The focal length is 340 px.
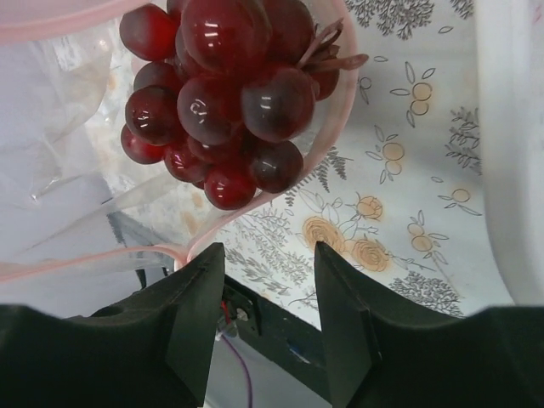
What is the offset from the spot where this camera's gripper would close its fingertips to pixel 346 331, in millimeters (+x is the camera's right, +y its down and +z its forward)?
(20, 12, -64)

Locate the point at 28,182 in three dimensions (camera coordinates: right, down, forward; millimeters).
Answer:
(-401, -42, 542)

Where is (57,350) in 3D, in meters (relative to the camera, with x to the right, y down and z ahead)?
(-0.026, 0.017, 0.040)

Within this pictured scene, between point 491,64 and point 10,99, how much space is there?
2.022ft

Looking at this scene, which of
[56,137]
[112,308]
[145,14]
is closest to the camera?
[112,308]

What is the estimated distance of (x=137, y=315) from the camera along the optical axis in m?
0.069

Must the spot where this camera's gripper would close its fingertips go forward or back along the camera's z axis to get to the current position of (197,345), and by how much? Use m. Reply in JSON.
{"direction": "back", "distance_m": 0.053}

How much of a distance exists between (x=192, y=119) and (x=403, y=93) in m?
0.121

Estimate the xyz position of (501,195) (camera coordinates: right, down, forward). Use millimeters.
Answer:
(56, -3, 81)

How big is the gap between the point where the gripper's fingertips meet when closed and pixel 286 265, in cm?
17.3

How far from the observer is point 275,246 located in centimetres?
31.5

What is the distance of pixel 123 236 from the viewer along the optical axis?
2.202 ft

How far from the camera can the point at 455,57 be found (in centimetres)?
15.0

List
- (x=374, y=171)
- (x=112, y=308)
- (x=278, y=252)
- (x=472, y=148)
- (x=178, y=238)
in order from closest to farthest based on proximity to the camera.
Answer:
(x=112, y=308) < (x=472, y=148) < (x=374, y=171) < (x=278, y=252) < (x=178, y=238)

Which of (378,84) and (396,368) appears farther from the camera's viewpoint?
(378,84)

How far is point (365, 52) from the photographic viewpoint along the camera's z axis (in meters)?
0.176

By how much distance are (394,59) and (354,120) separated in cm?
4.1

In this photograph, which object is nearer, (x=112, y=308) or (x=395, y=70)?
(x=112, y=308)

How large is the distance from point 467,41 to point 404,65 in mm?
29

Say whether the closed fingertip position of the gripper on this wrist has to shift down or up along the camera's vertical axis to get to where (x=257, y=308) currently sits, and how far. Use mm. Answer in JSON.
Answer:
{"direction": "down", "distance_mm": 101}

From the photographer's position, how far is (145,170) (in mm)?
448

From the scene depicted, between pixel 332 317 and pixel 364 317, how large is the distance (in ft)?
0.115

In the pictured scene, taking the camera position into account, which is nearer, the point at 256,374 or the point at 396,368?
the point at 396,368

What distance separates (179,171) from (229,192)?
0.023 meters

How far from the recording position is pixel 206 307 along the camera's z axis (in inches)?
4.27

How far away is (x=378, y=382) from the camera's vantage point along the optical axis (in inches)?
2.45

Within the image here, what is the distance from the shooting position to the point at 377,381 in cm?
6.2
